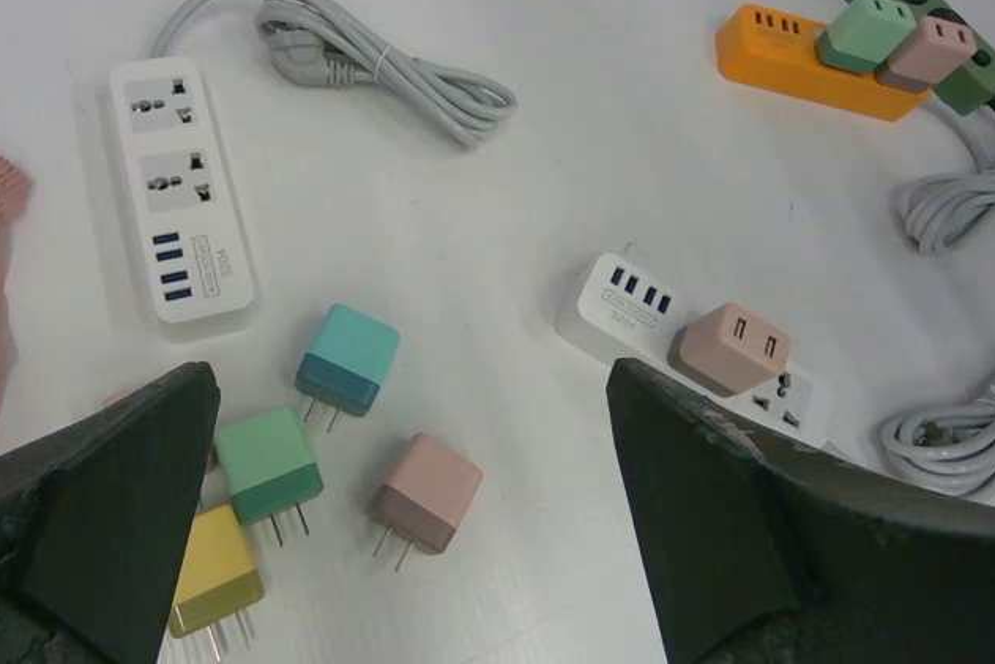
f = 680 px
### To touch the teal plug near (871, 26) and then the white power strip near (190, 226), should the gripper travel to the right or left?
left

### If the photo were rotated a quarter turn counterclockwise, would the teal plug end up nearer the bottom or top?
top

